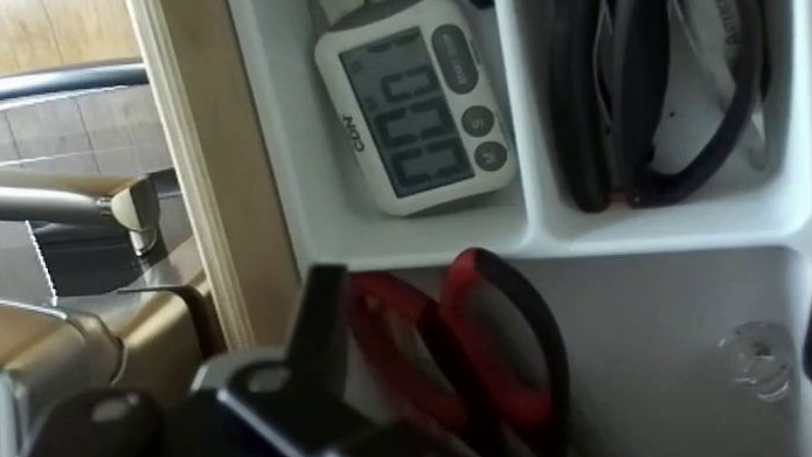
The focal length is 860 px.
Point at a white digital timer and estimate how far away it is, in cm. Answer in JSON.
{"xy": [425, 134], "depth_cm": 34.0}
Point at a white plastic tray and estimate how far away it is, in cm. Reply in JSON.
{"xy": [654, 277], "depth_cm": 35.0}
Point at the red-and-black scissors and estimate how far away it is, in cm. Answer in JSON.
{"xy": [487, 406], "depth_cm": 35.3}
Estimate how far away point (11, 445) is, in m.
0.256
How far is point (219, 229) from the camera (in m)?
0.298
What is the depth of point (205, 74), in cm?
29.8
